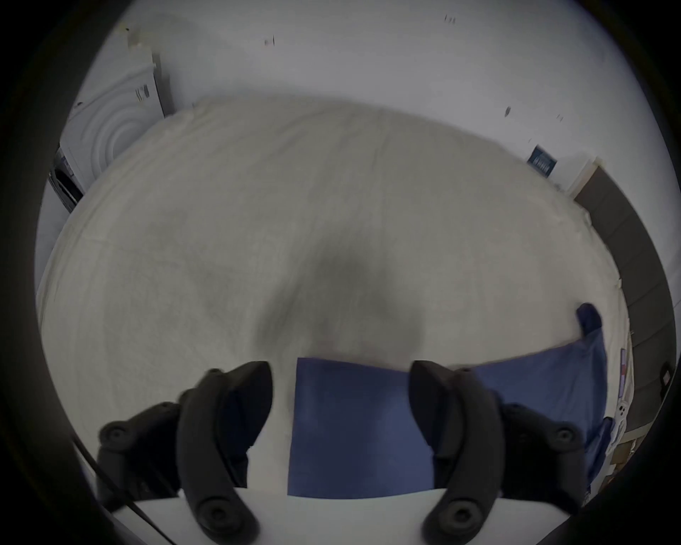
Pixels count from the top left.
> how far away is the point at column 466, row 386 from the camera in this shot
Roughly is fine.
6 cm
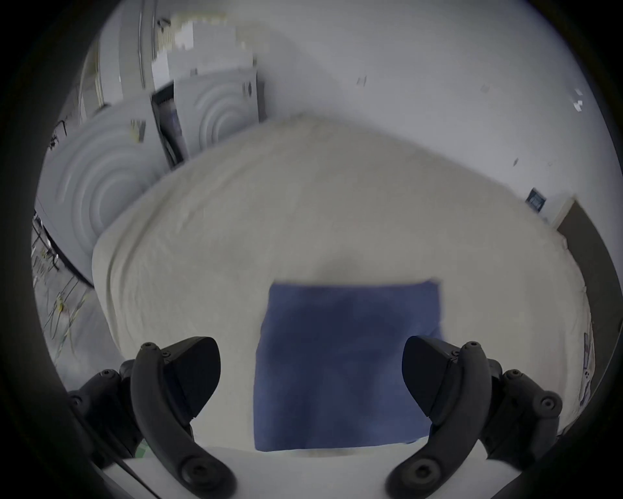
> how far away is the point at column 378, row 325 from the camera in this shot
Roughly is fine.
22 cm
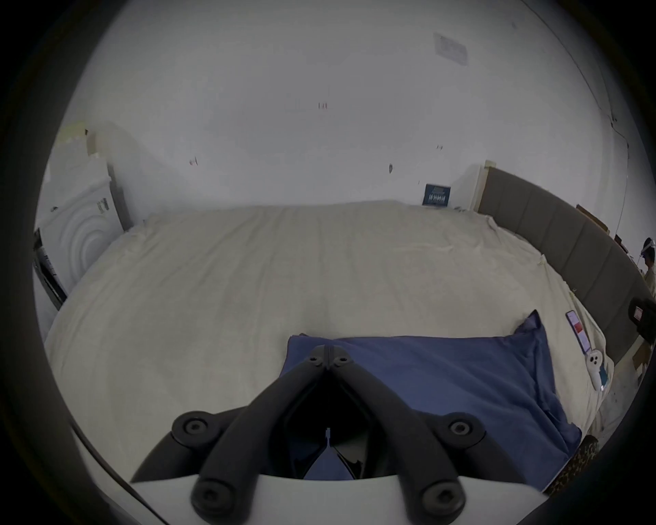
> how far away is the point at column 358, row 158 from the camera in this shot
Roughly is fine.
80 cm
